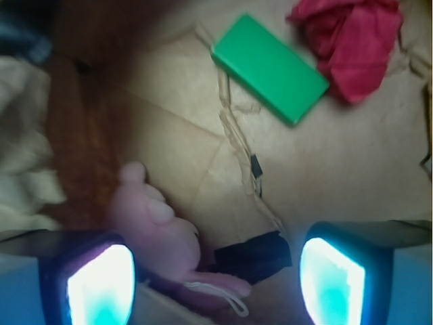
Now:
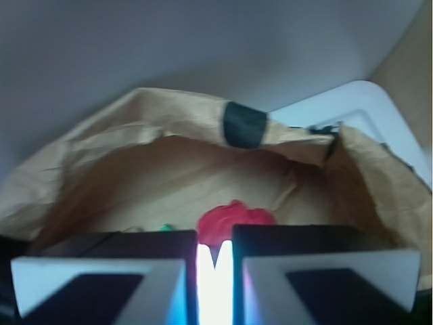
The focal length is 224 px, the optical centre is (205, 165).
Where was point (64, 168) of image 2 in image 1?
out of view
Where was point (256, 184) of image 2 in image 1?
out of view
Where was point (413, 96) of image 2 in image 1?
out of view
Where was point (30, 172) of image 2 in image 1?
out of view
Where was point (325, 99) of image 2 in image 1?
out of view
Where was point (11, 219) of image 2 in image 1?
out of view
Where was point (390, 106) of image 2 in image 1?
out of view
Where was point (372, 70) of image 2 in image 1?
out of view
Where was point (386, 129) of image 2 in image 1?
out of view
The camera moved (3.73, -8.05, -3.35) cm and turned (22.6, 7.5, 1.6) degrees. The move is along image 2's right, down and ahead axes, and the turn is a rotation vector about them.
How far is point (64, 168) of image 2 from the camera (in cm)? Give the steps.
Same point in image 1: out of view, so can't triangulate
Depth ≈ 11.7 cm
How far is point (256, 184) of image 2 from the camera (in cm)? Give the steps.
Same point in image 1: out of view, so can't triangulate
Depth ≈ 18.5 cm
